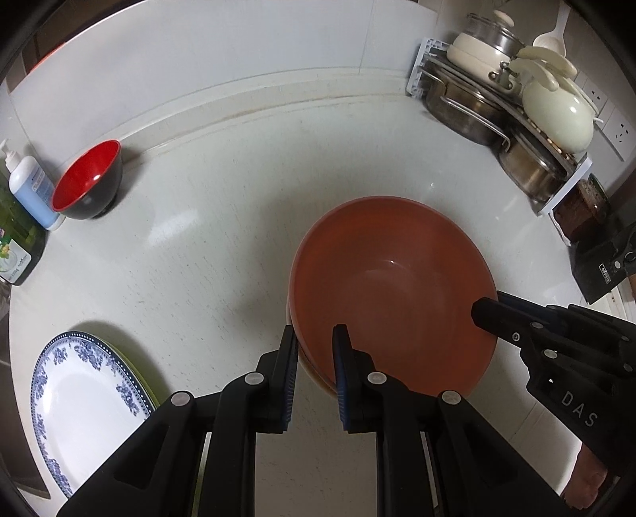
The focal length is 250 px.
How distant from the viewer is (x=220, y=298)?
18.6 cm

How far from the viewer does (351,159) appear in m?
0.274

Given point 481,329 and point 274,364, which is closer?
point 274,364

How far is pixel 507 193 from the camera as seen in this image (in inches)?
11.58

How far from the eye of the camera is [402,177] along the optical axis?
269 mm

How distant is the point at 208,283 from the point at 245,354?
2.64 inches

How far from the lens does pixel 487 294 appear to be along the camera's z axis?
0.118 metres

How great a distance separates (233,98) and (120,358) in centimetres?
34.9

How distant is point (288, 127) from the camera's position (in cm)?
29.7

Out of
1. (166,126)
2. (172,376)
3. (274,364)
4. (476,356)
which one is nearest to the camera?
(274,364)

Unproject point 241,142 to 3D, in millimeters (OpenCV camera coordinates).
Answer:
(-95, -167, 276)

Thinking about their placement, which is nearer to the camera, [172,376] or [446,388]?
[446,388]

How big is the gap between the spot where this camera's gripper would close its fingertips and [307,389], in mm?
60

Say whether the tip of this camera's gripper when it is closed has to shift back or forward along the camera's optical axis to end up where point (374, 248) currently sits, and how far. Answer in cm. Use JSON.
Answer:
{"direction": "forward", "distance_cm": 2.4}

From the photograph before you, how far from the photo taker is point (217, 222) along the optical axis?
0.716 ft

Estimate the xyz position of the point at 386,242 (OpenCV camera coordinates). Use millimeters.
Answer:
(47, -19, 155)

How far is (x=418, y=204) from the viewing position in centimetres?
13.9

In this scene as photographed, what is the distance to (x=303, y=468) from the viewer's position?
13.4cm

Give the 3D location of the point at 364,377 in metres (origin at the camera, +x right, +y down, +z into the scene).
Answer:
(0.017, 0.036, 0.076)

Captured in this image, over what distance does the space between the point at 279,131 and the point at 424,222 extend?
9.71 inches

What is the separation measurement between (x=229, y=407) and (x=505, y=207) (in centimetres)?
40.3

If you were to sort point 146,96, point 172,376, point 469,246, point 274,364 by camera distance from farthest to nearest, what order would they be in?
1. point 146,96
2. point 172,376
3. point 469,246
4. point 274,364

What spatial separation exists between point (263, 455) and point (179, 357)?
0.098 meters

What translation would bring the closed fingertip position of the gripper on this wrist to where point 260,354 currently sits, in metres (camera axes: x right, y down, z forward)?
(-0.040, 0.026, 0.040)

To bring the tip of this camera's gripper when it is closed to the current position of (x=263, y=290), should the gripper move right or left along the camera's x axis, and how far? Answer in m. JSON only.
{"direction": "left", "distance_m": 0.041}

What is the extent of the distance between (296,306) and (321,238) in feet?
0.136

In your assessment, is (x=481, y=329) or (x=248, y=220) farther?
(x=248, y=220)
